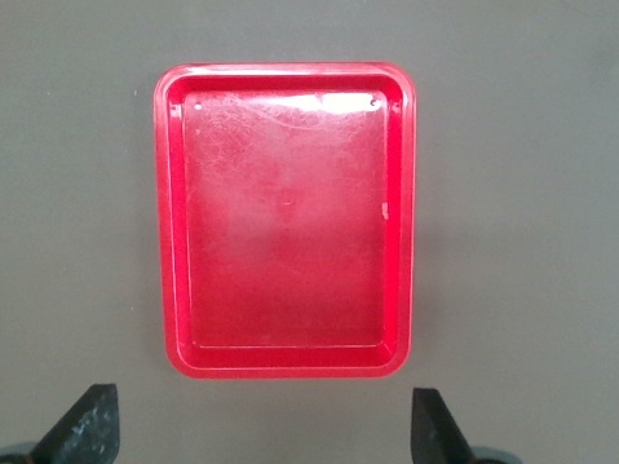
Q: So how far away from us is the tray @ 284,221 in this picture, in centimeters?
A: 55.0 cm
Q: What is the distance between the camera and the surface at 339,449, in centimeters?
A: 59.9 cm
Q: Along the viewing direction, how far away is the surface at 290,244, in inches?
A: 21.8 in
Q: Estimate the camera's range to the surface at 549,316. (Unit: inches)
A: 22.6 in
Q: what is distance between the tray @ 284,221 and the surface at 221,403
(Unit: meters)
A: 0.228 m
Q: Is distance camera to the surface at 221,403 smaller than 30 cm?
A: nope
